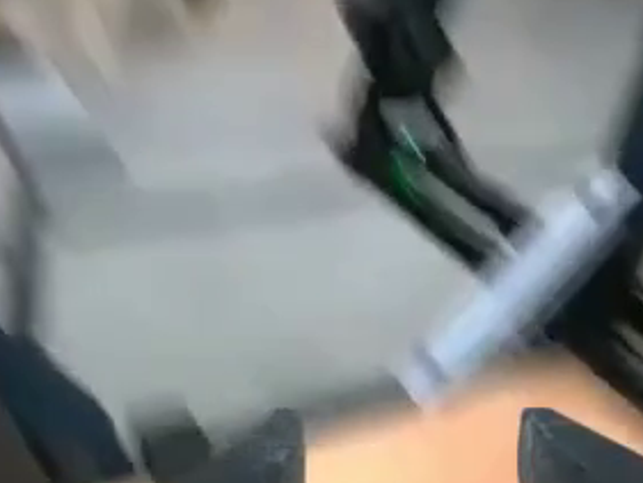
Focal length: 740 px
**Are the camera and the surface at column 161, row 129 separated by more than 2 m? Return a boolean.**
true

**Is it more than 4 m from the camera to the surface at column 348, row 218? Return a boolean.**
false

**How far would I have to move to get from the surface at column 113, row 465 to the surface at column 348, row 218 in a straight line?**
2.07 m

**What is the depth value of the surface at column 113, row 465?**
0.32 m

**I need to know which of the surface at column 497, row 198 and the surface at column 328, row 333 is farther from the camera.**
the surface at column 328, row 333

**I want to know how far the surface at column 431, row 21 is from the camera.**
0.53 m

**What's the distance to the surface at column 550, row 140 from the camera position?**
2.74 m

